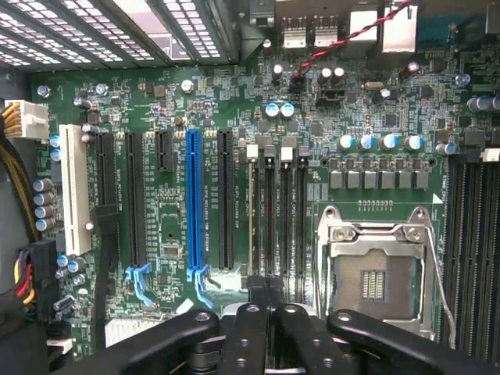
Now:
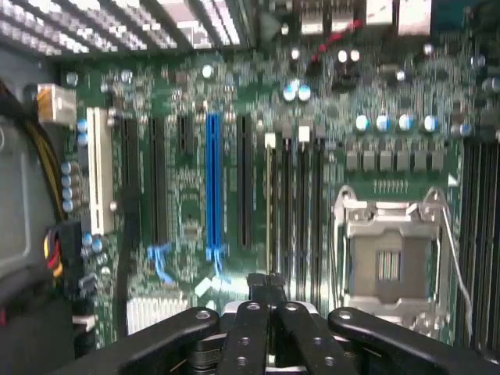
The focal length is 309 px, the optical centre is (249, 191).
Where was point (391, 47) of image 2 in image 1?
[376, 63]
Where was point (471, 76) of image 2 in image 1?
[456, 94]
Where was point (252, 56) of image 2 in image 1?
[233, 70]
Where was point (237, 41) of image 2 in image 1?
[217, 55]
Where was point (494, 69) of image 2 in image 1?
[478, 87]
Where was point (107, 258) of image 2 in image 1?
[84, 279]
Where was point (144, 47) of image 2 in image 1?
[119, 59]
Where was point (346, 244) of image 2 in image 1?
[330, 264]
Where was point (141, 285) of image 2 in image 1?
[120, 306]
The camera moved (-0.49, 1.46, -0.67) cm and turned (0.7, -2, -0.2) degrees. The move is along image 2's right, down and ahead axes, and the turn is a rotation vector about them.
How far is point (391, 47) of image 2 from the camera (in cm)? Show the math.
In image 1: (376, 63)
Lens distortion: small
With the camera's turn undone = (376, 63) rotated by (-0.7, 2, 0.2) degrees = (389, 66)
Parallax in y = 66 − 47 = 19 px
Pixels from centre = 66 − 191 = -125 px
Depth = (focal length × move down − pixels from centre × move ahead) / parallax = (309 × 1.46 − (-125) × (-0.67)) / 19 = (451.14 − 83.75) / 19 = 367.39 / 19 = 19.3 cm
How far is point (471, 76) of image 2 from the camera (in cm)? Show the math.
In image 1: (456, 94)
Lens distortion: small
With the camera's turn undone = (456, 94) rotated by (-0.7, 2, 0.2) degrees = (472, 97)
Parallax in y = 97 − 76 = 21 px
Pixels from centre = 97 − 191 = -94 px
Depth = (focal length × move down − pixels from centre × move ahead) / parallax = (309 × 1.46 − (-94) × (-0.67)) / 21 = (451.14 − 62.98) / 21 = 388.16 / 21 = 18.5 cm
